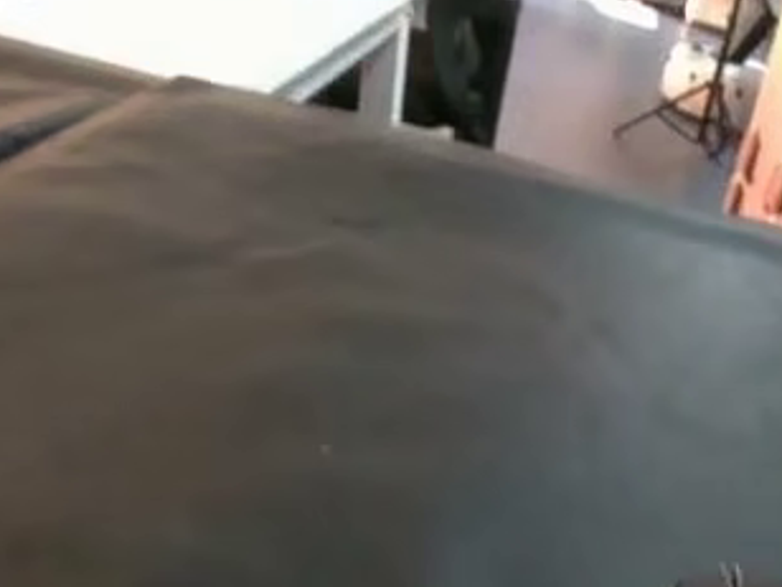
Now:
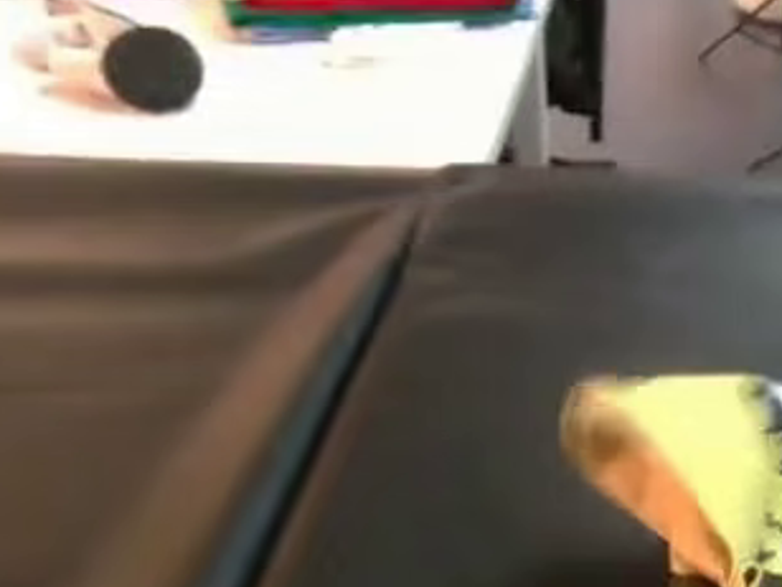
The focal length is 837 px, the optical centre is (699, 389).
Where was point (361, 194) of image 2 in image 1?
[32, 74]
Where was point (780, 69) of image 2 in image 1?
[692, 159]
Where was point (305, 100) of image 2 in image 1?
out of view
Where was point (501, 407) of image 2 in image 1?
[50, 323]
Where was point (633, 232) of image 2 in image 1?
[370, 185]
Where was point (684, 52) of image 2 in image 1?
[600, 122]
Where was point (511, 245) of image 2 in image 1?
[202, 162]
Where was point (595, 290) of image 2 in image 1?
[281, 229]
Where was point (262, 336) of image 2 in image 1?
out of view
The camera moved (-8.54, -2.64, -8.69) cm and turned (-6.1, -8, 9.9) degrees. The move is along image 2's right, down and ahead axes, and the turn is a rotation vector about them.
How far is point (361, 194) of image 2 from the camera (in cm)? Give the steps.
Same point in image 1: (32, 74)
Lens distortion: too large to triangulate
Depth ≈ 53.5 cm
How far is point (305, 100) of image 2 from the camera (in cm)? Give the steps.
Same point in image 1: out of view, so can't triangulate
Depth ≈ 65.3 cm
